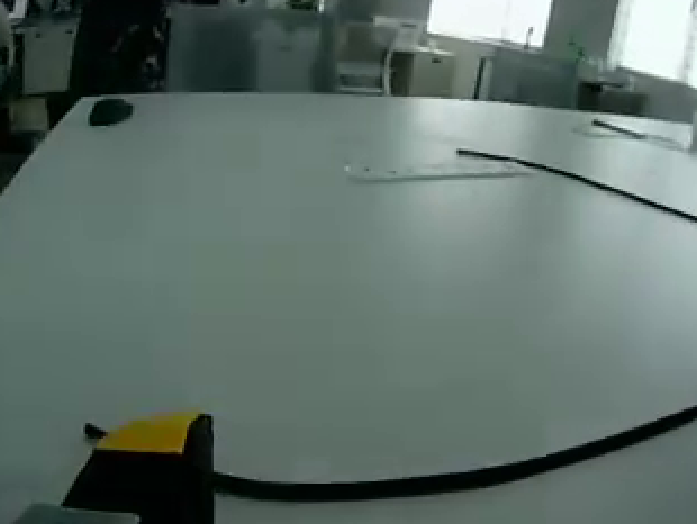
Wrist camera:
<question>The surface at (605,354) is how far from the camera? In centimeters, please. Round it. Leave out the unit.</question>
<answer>30</answer>
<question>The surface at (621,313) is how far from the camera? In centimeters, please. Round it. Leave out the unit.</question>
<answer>35</answer>
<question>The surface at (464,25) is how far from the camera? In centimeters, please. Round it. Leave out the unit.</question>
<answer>392</answer>
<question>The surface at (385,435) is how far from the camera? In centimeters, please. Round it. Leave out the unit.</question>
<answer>24</answer>
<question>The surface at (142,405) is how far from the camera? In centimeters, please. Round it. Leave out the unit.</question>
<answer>24</answer>
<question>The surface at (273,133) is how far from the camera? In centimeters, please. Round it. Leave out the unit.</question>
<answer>76</answer>
